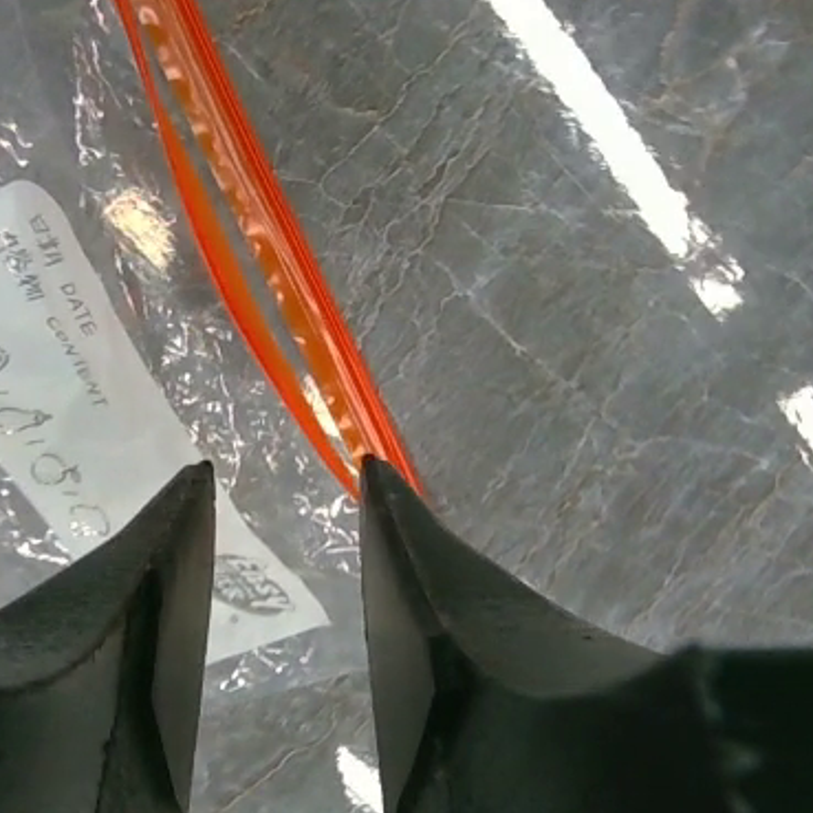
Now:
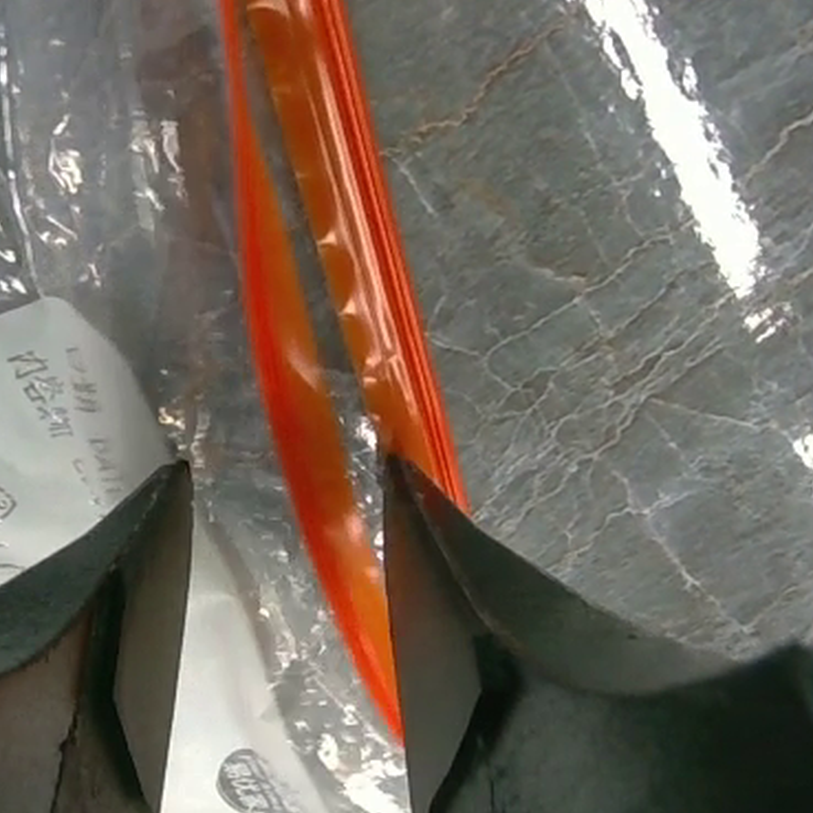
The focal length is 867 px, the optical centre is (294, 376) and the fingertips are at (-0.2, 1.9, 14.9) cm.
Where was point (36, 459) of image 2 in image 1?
[19, 318]
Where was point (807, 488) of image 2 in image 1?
[583, 253]
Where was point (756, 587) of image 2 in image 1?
[570, 345]
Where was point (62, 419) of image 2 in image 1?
[34, 285]
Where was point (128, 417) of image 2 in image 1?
[83, 259]
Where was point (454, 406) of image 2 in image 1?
[307, 227]
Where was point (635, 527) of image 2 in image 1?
[465, 307]
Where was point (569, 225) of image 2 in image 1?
[356, 73]
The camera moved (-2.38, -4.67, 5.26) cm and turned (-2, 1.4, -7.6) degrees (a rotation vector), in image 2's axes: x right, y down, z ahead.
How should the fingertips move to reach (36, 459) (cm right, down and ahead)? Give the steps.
Same point in image 1: (19, 318)
Lens distortion: small
Corrected for the turn = (19, 318) rotated by (2, -1.4, 7.6) degrees = (7, 249)
Parallax in y = 249 - 459 = -210 px
Pixels from centre = 249 - 376 = -127 px
Depth = (focal length * move down - pixels from centre * move ahead) / parallax = (867 * (-4.67) - (-127) * 5.26) / (-210) = (-4048.89 - (-668.02)) / (-210) = -3380.87 / (-210) = 16.1 cm
Right of the camera = (x - centre x) * depth / focal length = (36 - 294) * 16.1 / 867 = -4.8 cm
Down from the camera = (y - centre y) * depth / focal length = (459 - 376) * 16.1 / 867 = 1.5 cm
From the fingertips = (right, down, depth) - fingertips = (-4.8, 1.5, 16.1) - (-0.2, 1.9, 14.9) = (-4.6, -0.4, 1.2) cm
Between the fingers? maybe
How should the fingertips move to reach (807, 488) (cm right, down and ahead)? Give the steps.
Same point in image 1: (583, 253)
Lens distortion: small
Corrected for the turn = (583, 253) rotated by (2, -1.4, 7.6) degrees = (577, 261)
Parallax in x = 577 - 807 = -230 px
Pixels from centre = 577 - 294 = 283 px
Depth = (focal length * move right - pixels from centre * move ahead) / parallax = (867 * (-2.38) - 283 * 5.26) / (-230) = (-2063.46 - 1488.58) / (-230) = -3552.04 / (-230) = 15.4 cm
Right of the camera = (x - centre x) * depth / focal length = (807 - 294) * 15.4 / 867 = 9.1 cm
Down from the camera = (y - centre y) * depth / focal length = (488 - 376) * 15.4 / 867 = 2.0 cm
From the fingertips = (right, down, depth) - fingertips = (9.1, 2.0, 15.4) - (-0.2, 1.9, 14.9) = (9.3, 0.1, 0.5) cm
Between the fingers? no
